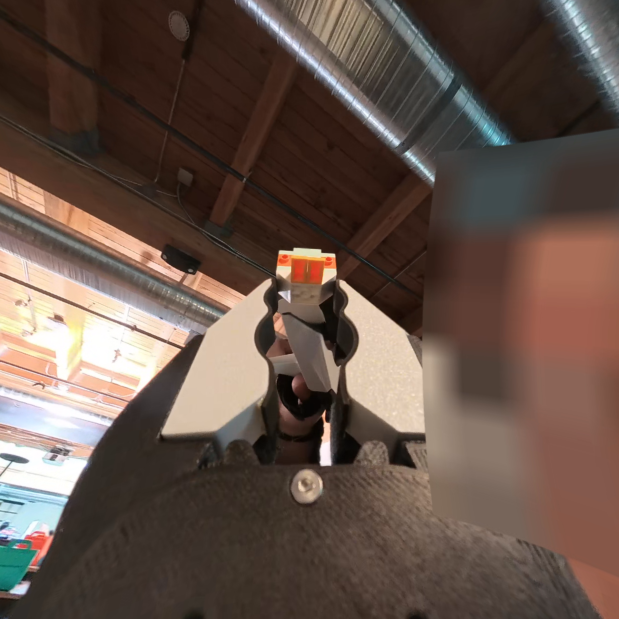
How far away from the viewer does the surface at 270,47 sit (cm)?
174.3 centimetres

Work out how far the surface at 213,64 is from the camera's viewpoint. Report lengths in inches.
72.1 inches

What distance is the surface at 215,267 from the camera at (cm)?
237.8 centimetres

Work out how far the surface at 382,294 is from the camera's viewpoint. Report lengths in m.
3.111 metres

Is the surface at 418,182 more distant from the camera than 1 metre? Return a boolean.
true

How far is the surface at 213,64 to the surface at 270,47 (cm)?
42.6 centimetres

